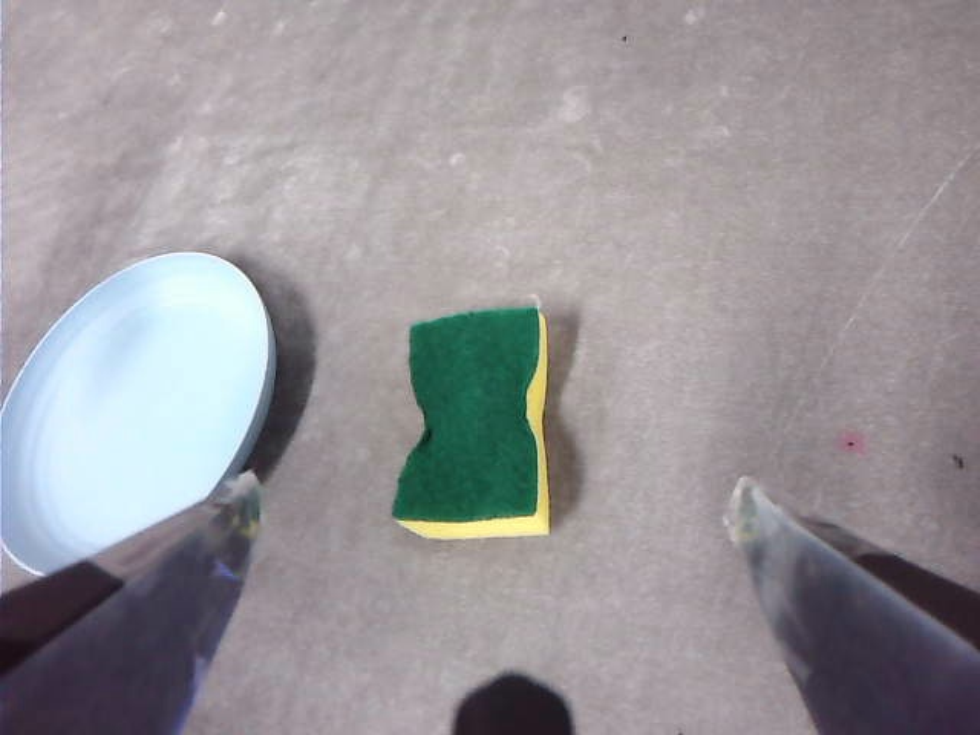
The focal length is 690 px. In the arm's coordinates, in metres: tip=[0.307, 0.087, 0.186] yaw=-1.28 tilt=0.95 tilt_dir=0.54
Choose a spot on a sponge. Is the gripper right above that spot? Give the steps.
Sponge: at (472, 418)
Going straight down, the gripper lands at: (635, 643)
Offset right in the image ≈ -0.058 m
Offset up in the image ≈ 0.088 m
Image right, in the arm's axes = (cos(yaw), sin(yaw)) = (cos(-1.28), sin(-1.28)) = (0.287, -0.958)
Image up, in the arm's axes = (-sin(yaw), cos(yaw)) = (0.958, 0.287)
Move = offset right · image right + offset up · image up = -0.058 · (0.287, -0.958) + 0.088 · (0.958, 0.287) = (0.068, 0.081) m
New position = tip + move = (0.307, 0.087) + (0.068, 0.081) = (0.375, 0.168) m
Length of the move = √(0.068² + 0.081²) = 0.106 m
Lined up (within 0.02 m)? 0.106 ≥ 0.02, so no
